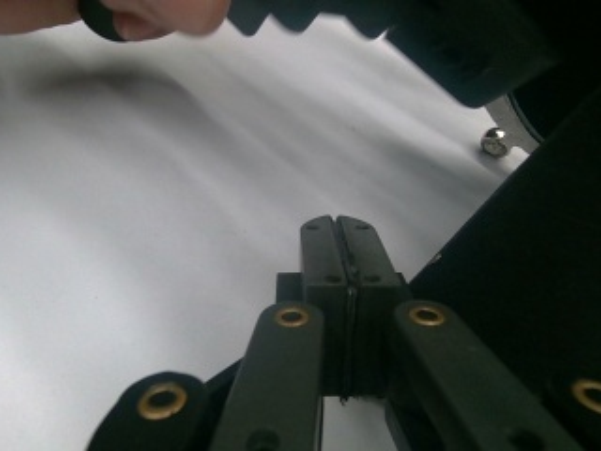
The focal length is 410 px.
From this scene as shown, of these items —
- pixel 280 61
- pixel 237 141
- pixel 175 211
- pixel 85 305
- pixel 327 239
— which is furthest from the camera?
pixel 280 61

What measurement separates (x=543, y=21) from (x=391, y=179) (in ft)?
0.225

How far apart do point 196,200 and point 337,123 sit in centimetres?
6.9

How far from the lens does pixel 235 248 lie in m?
0.130

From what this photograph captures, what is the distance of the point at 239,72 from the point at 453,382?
16.7cm

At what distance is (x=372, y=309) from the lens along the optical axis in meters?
0.075

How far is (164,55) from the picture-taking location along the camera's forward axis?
187mm

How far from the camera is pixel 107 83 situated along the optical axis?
0.562ft

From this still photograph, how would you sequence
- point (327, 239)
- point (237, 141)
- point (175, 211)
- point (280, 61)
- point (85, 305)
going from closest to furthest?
point (327, 239), point (85, 305), point (175, 211), point (237, 141), point (280, 61)

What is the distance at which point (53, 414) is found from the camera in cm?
9.8

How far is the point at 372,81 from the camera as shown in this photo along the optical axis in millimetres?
190

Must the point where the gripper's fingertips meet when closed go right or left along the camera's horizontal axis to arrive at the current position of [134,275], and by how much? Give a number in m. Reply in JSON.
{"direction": "left", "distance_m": 0.058}

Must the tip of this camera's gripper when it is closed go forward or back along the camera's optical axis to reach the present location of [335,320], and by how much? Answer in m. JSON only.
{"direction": "back", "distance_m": 0.038}

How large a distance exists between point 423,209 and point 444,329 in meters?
0.090

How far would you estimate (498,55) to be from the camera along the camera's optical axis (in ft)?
0.328

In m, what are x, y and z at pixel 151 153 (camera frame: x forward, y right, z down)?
(0.151, -0.055, -0.027)

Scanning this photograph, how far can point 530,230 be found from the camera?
0.078m

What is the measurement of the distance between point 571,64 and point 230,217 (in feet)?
0.354

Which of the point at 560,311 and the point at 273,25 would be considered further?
the point at 273,25

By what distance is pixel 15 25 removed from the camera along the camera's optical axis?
134 mm

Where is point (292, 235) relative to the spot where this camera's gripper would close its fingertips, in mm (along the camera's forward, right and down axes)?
(23, -11, -3)

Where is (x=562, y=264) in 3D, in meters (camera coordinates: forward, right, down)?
(0.079, 0.051, 0.007)

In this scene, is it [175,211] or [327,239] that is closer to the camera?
[327,239]

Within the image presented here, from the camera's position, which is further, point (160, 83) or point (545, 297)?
point (160, 83)

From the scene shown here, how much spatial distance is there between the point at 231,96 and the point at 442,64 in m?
0.096

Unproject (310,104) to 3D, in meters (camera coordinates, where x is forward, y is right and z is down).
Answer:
(0.176, 0.004, -0.052)

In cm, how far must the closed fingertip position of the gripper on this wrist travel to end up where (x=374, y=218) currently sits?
3.6
